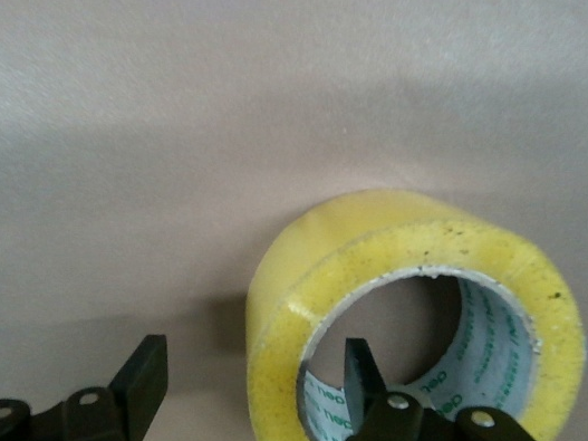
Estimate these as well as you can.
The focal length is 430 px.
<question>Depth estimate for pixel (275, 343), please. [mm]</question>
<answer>About 126 millimeters</answer>
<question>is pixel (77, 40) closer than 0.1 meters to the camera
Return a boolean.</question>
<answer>False</answer>
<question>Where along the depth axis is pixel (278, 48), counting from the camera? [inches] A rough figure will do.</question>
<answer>About 6 inches</answer>
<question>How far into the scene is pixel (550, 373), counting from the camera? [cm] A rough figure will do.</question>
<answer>About 14 centimeters</answer>
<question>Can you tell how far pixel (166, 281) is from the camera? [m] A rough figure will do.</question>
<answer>About 0.17 meters</answer>
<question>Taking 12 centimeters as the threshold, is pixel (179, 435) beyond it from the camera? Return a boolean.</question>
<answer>True</answer>
